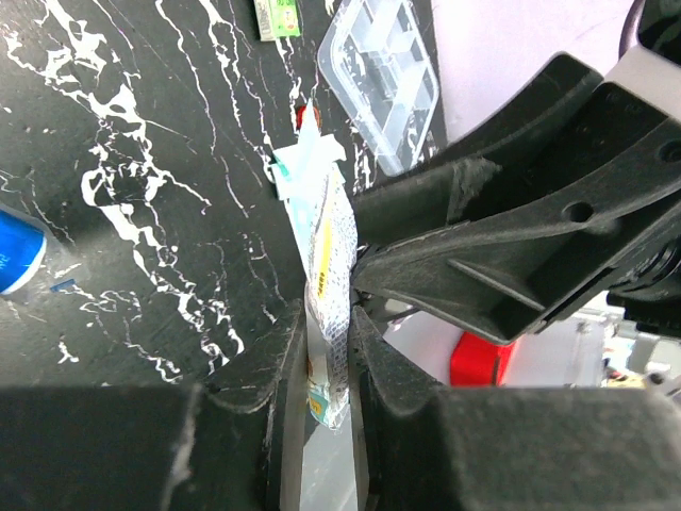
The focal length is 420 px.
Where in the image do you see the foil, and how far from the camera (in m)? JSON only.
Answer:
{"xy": [325, 245], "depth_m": 0.123}

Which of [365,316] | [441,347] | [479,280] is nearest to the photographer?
[365,316]

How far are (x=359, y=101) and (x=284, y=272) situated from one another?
0.634 feet

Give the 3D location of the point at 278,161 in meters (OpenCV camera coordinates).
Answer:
(-0.047, -0.084, 0.360)

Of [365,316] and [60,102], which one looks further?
[60,102]

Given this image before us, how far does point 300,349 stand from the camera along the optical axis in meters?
0.102

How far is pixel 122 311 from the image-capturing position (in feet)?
0.868

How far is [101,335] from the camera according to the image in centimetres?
25.5

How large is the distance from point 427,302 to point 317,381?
0.059 m

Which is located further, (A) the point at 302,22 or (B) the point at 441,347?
(B) the point at 441,347

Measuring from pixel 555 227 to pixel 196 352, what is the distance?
0.264 m

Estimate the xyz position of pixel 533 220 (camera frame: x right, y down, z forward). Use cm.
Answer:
(6.9, -1.3, 14.4)

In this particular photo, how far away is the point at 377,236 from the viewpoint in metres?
0.178

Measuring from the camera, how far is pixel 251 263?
35.2 centimetres

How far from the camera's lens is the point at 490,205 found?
18.8cm

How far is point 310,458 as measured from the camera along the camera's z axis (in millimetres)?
463

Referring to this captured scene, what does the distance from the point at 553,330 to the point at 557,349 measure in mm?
52

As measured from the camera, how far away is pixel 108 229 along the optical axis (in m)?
0.250
